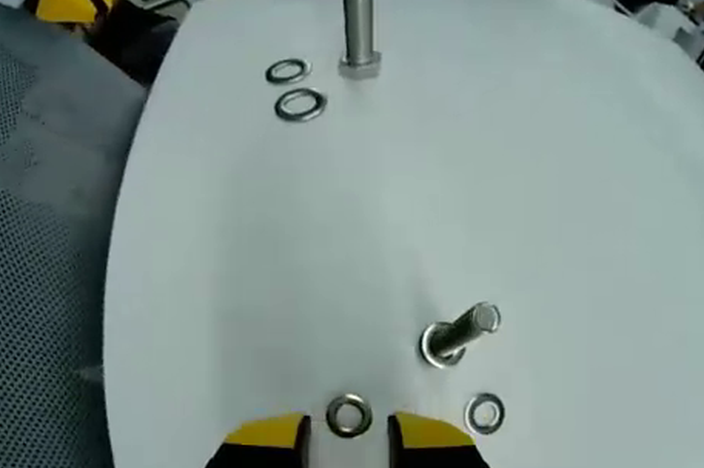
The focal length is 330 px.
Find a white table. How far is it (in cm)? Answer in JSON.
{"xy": [563, 180], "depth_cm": 16.7}
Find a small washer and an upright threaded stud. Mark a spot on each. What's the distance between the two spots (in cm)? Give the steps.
Small washer: at (348, 416), depth ≈ 13.2 cm
Upright threaded stud: at (358, 30), depth ≈ 17.4 cm
Difference across the image ≈ 22.5 cm
Depth difference = 17.4 - 13.2 = 4.2 cm
Straight-line distance = sqrt(difference across the image^2 + depth difference^2) = sqrt(22.5^2 + 4.2^2) = 22.9 cm
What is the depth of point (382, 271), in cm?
15.4
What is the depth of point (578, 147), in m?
0.176
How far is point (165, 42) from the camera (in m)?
0.644
